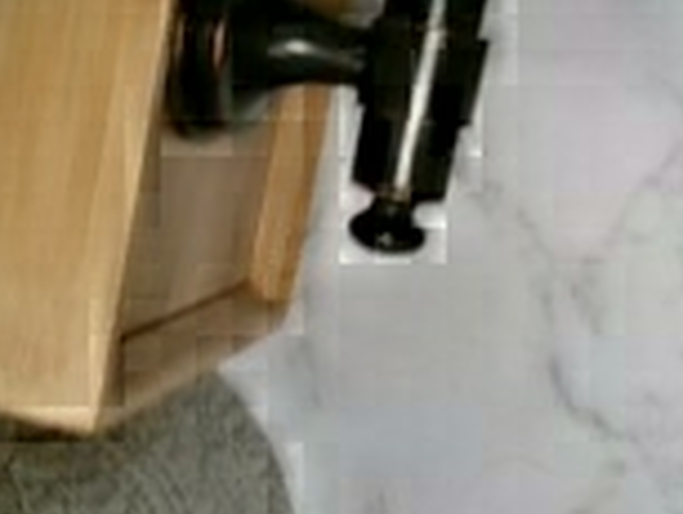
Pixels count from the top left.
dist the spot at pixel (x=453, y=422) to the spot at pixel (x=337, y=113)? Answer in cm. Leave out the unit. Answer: 9.1
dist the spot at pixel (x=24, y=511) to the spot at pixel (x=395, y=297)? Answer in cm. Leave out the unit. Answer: 13.0
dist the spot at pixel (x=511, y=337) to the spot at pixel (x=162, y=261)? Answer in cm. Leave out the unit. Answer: 11.5
